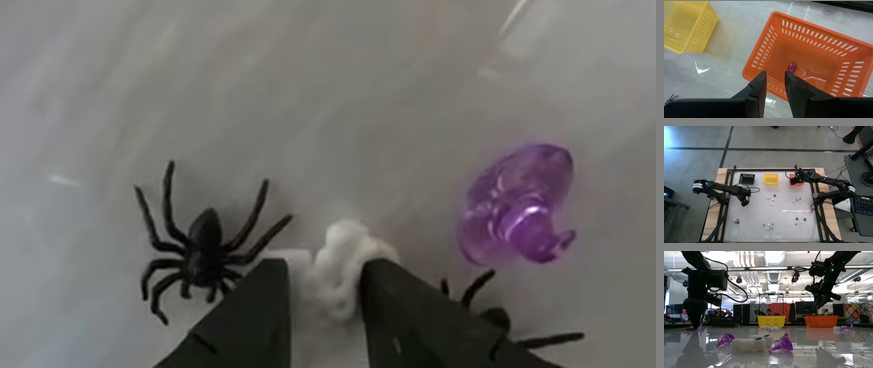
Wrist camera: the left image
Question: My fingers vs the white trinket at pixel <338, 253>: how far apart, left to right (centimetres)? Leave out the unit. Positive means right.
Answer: +0.1

